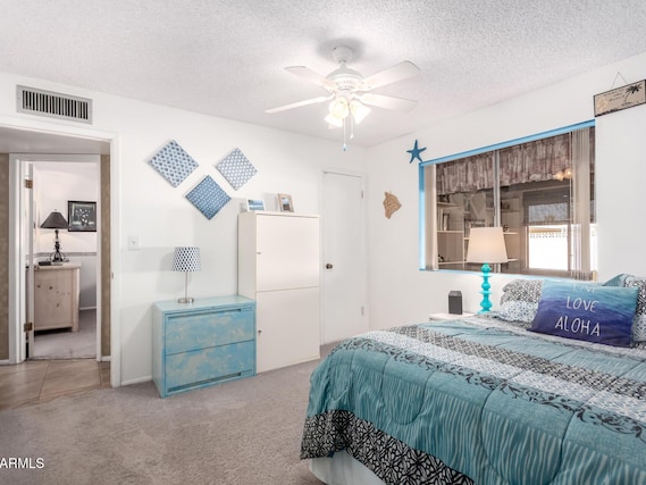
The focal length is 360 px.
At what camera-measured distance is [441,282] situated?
3.79 meters

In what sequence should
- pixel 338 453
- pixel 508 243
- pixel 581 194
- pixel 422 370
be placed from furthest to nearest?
pixel 508 243
pixel 581 194
pixel 338 453
pixel 422 370

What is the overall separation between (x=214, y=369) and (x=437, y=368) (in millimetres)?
2203

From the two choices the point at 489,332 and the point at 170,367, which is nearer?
the point at 489,332

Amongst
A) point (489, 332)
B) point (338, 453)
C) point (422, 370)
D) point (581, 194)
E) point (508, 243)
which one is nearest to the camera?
point (422, 370)

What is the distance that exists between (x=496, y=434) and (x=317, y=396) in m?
0.90

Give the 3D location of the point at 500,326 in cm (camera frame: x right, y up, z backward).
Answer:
(110, -52, -225)

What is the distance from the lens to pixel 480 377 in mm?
1366

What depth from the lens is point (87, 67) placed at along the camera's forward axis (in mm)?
2620

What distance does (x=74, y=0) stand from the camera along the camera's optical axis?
192 centimetres

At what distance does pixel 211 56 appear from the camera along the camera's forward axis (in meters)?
2.46

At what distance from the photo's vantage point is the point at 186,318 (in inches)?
118

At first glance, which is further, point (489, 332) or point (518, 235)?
point (518, 235)

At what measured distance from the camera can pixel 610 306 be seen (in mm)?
1998

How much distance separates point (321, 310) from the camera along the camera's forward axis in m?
4.32

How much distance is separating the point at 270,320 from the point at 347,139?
2338 mm

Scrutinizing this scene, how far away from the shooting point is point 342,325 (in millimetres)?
4482

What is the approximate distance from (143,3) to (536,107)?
2.95 meters

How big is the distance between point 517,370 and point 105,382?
131 inches

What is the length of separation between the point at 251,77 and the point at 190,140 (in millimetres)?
1058

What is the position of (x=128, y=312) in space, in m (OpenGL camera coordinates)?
(-1.68, -0.61, -3.17)

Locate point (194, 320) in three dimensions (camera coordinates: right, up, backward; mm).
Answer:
(-1058, -646, -3018)

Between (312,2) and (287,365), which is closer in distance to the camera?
(312,2)
